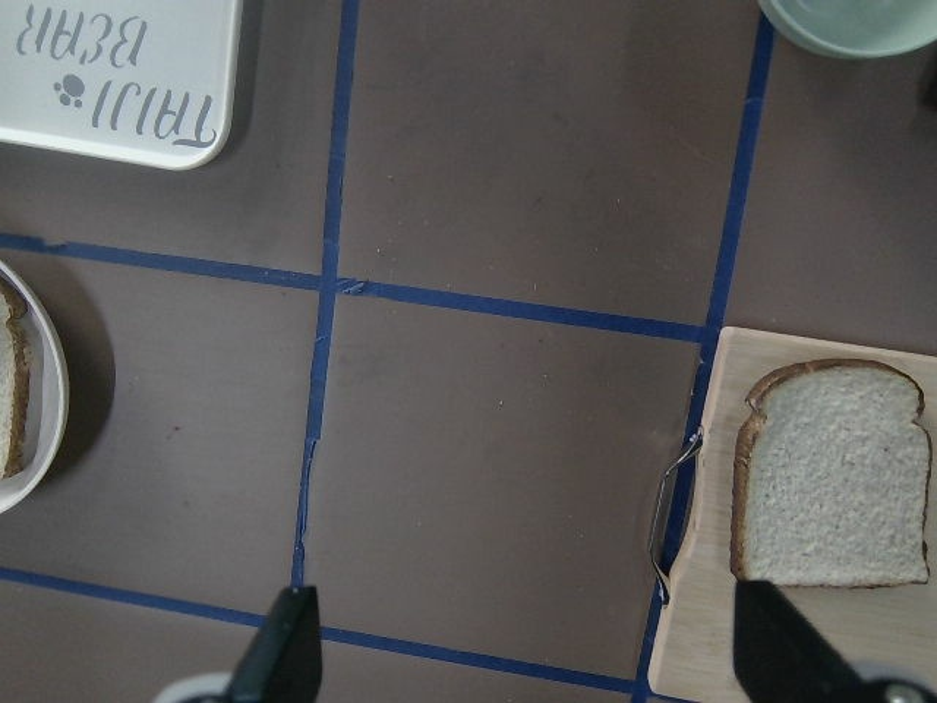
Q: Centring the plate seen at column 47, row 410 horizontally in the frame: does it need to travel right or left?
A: Right.
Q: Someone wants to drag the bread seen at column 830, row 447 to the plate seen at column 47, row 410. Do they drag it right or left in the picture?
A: Left.
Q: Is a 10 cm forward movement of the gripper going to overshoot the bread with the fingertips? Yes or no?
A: No.
